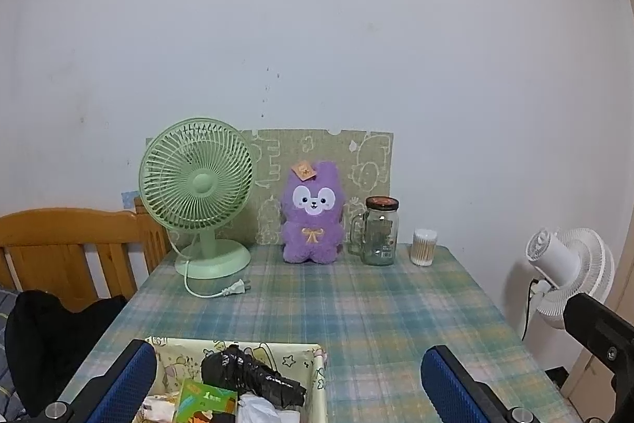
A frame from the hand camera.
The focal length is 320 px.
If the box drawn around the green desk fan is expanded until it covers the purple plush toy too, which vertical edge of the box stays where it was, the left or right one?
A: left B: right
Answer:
A
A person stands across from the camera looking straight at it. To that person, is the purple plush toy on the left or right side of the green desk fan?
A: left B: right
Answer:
A
